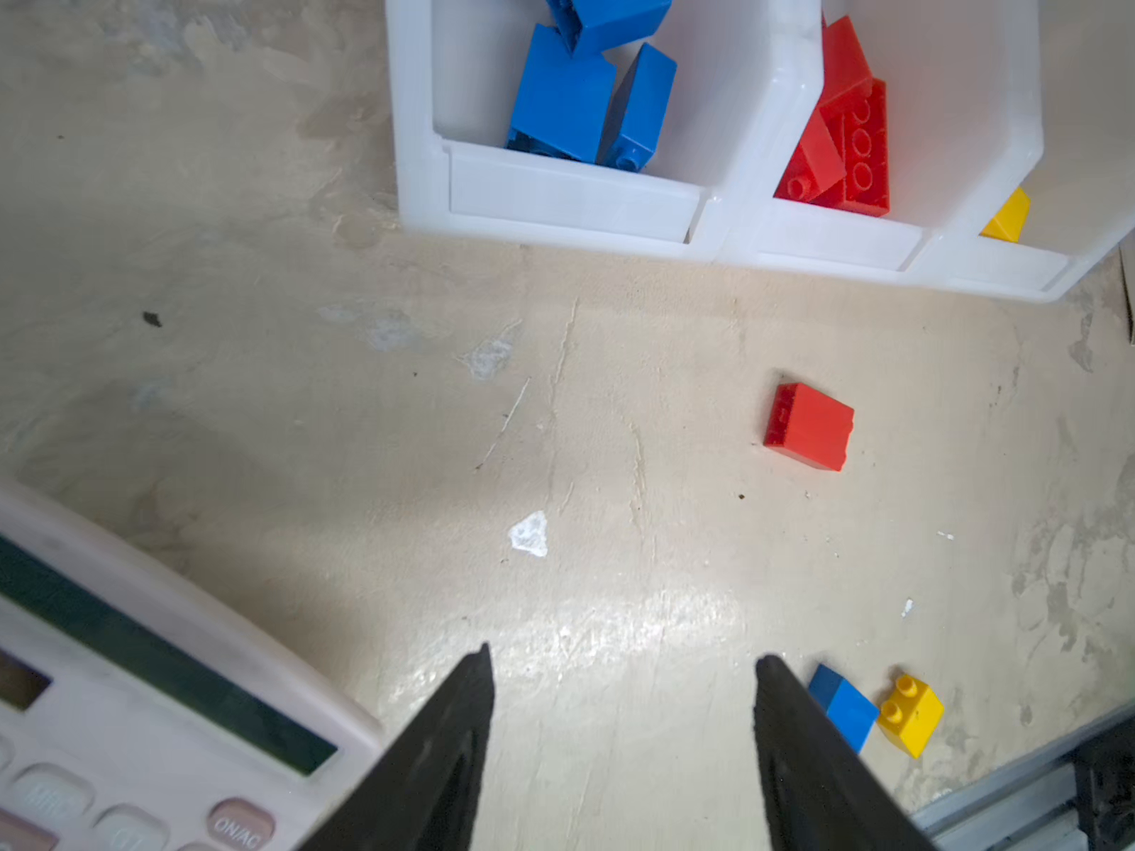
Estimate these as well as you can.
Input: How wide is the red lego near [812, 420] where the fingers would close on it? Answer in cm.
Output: 4 centimetres
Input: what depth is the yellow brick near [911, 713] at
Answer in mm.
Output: 255 millimetres
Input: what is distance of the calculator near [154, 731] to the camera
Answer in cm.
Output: 13 centimetres
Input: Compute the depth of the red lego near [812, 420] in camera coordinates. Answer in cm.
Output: 24 centimetres
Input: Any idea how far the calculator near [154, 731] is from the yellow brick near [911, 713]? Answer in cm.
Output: 32 centimetres
